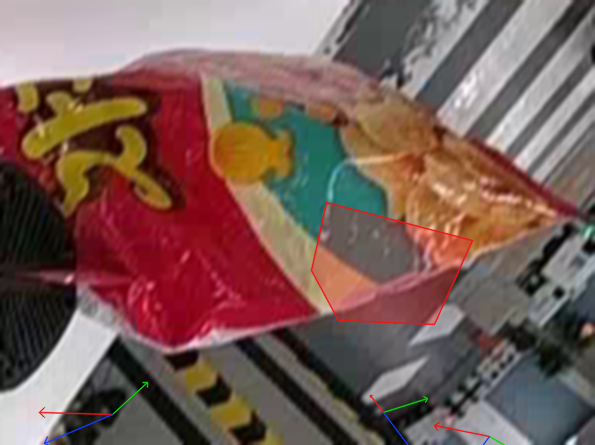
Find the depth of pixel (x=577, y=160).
I'd say 21.0 feet.

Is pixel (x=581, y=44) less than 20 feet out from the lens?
yes

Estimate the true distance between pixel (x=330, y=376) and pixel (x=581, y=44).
Somewhere around 8.5 feet.

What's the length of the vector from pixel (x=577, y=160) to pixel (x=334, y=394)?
I'd say 15.4 feet.

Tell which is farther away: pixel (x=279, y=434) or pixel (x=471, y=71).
Pixel (x=471, y=71) is further.

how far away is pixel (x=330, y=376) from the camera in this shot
About 8.5 feet.

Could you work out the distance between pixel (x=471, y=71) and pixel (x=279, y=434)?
Around 5.8 feet, point to point.

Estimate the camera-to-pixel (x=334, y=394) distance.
Roughly 8.6 feet from the viewpoint.

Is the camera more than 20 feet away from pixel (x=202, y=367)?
no

